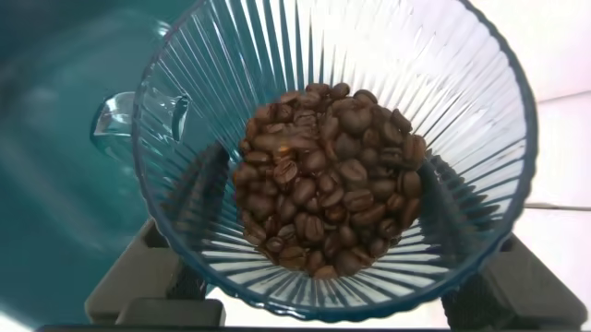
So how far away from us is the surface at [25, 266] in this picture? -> The depth is 154 millimetres.
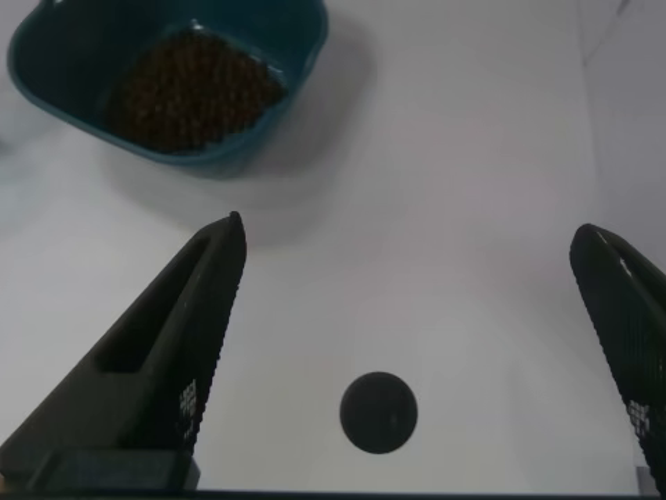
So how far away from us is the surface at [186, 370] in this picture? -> The depth is 88 millimetres.
